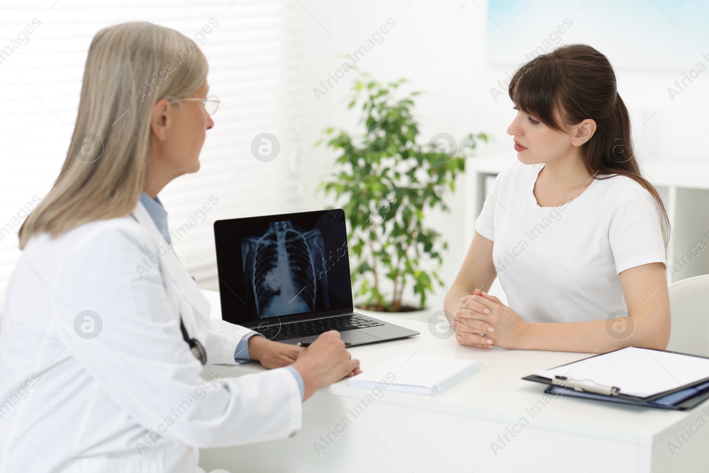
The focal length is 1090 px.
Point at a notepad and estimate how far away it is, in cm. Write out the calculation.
Pixel: (416, 373)
Edges: (349, 379), (478, 366)
Span in pixels = sqrt((478 - 349)^2 + (379 - 366)^2) = 130 px
True span ≈ 22.7 cm
Depth = focal length * true span / span in pixels = 1090 * 22.7 / 130 = 190.3 cm
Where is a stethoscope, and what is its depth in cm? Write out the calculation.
Pixel: (186, 337)
Edges: (132, 213), (203, 364)
Span in pixels = sqrt((203 - 132)^2 + (364 - 213)^2) = 167 px
True span ≈ 27.2 cm
Depth = focal length * true span / span in pixels = 1090 * 27.2 / 167 = 177.5 cm
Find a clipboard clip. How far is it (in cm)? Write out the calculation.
Pixel: (585, 386)
Edges: (551, 379), (619, 391)
Span in pixels = sqrt((619 - 551)^2 + (391 - 379)^2) = 69 px
True span ≈ 11.2 cm
Depth = focal length * true span / span in pixels = 1090 * 11.2 / 69 = 176.9 cm
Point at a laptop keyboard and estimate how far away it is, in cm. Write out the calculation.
Pixel: (316, 326)
Edges: (252, 329), (383, 323)
Span in pixels = sqrt((383 - 252)^2 + (329 - 323)^2) = 131 px
True span ≈ 26.4 cm
Depth = focal length * true span / span in pixels = 1090 * 26.4 / 131 = 219.7 cm
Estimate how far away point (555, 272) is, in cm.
233.7
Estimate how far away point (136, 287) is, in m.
1.621
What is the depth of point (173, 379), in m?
1.632
